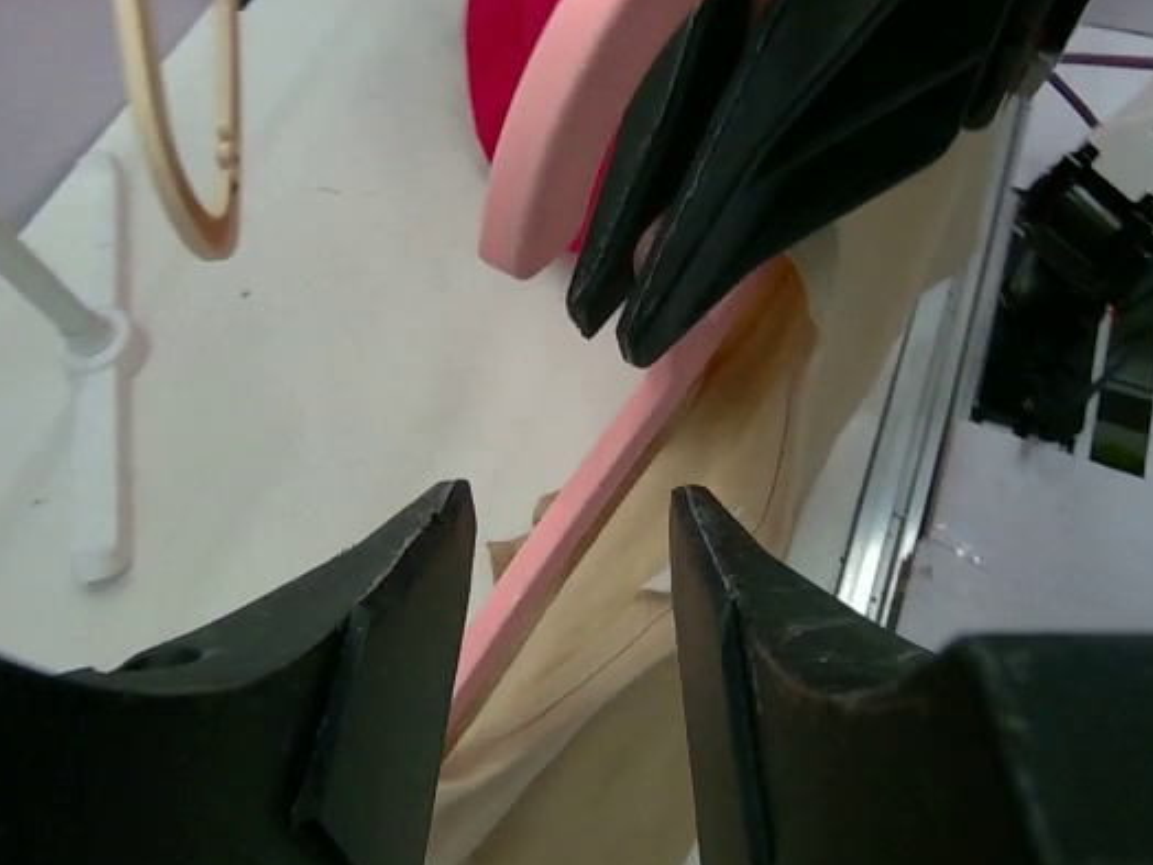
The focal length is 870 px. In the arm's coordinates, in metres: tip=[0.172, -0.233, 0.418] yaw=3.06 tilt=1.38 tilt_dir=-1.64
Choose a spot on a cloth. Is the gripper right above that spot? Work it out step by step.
Cloth: at (564, 782)
Going straight down, the gripper lands at: (635, 759)
Offset right in the picture ≈ -0.040 m
Offset up in the picture ≈ -0.012 m
Picture right, in the arm's axes = (cos(yaw), sin(yaw)) = (cos(3.06), sin(3.06)) = (-0.997, 0.082)
Picture up, in the arm's axes = (-sin(yaw), cos(yaw)) = (-0.082, -0.997)
Move = offset right × picture right + offset up × picture up = -0.040 × (-0.997, 0.082) + (-0.012) × (-0.082, -0.997) = (0.041, 0.009) m
Goal = tip + move = (0.172, -0.233) + (0.041, 0.009) = (0.213, -0.224) m
Length of the move = √(0.041² + 0.009²) = 0.042 m
Lined up (within 0.02 m)? 0.042 ≥ 0.02, so no
